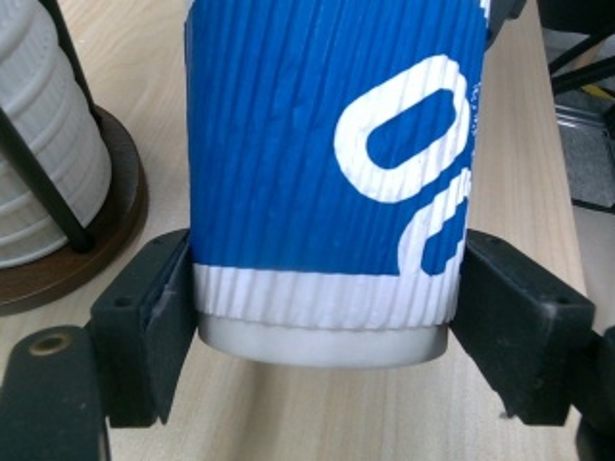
The surface at (608,68) is it farther from camera than the surface at (477,281)? True or false?

True.

Which is closer: the surface at (504,171), the surface at (271,89)?

The surface at (271,89).

The surface at (198,273) closer than 40mm to the lens? True or false?

False.

